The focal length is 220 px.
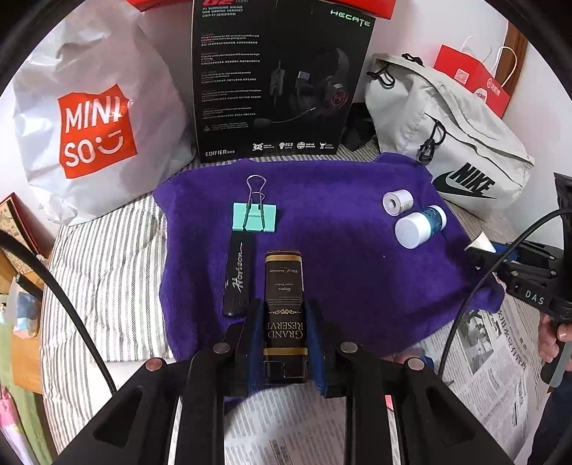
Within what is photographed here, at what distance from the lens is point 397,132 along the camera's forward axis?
28.1 cm

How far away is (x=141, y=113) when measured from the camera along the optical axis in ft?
0.470

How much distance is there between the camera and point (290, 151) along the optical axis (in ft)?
1.021

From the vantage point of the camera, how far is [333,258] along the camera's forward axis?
21.0cm

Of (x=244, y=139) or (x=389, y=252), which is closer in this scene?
(x=389, y=252)

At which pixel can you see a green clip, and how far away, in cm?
[255, 215], 21.2 cm

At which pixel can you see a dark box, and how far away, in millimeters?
[284, 298], 117 millimeters

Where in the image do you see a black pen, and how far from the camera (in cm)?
(237, 278), 17.3 cm

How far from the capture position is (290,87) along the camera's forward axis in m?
0.231

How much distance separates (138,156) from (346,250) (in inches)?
9.11

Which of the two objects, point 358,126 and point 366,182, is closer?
point 366,182

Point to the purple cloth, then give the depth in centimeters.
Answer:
(342, 257), 21.2 centimeters

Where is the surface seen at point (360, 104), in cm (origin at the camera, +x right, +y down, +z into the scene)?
(14.4, -25.1, 36.3)

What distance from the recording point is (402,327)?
173 millimetres

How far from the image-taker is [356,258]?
0.699 ft

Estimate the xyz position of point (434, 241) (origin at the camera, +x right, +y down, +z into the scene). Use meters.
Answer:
(0.195, 0.008, 0.245)

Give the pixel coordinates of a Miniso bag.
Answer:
[95, 123]

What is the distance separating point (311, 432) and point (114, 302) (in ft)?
0.667

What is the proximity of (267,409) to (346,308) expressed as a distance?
0.350 feet

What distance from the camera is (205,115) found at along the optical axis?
0.230m

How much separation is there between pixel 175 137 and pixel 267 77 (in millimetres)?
129

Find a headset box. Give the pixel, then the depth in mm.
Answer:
(280,79), 219 mm

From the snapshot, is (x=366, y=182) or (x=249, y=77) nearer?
(x=249, y=77)
